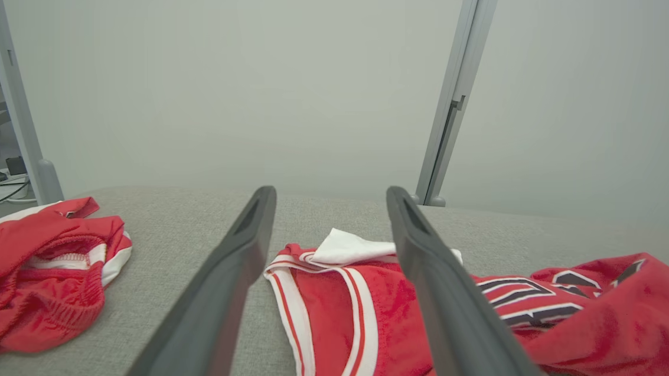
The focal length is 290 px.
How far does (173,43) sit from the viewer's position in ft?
1.962

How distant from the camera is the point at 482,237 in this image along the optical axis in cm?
37.3

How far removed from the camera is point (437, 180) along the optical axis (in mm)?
740

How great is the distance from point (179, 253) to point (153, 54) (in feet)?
1.714

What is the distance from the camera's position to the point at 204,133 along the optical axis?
68.8 centimetres

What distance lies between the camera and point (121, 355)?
20.4 cm

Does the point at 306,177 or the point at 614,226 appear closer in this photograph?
the point at 614,226

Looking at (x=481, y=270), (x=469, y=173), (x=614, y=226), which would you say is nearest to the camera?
(x=481, y=270)

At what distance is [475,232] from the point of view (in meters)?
0.384

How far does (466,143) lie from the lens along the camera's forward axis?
2.263ft

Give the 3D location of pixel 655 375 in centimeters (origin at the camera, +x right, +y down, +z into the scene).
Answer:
(20.7, 12.1, 17.2)

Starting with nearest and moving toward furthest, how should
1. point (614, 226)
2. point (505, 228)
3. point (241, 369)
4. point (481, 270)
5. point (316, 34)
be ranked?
point (241, 369) < point (481, 270) < point (505, 228) < point (614, 226) < point (316, 34)

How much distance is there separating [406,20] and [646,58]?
0.548m

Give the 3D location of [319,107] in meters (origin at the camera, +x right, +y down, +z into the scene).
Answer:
(-0.032, -0.183, 0.655)

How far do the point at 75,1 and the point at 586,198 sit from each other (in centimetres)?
129.3

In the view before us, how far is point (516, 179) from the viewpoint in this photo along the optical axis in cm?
73.0

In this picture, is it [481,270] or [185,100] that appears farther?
[185,100]

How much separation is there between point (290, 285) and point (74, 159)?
79.3 centimetres

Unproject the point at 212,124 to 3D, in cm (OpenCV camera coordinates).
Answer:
(-28.3, -14.8, 67.8)

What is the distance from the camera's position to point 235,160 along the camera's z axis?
2.356 feet

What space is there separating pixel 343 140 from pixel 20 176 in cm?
126.8

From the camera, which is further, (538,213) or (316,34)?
(538,213)

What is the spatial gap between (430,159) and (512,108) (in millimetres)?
216
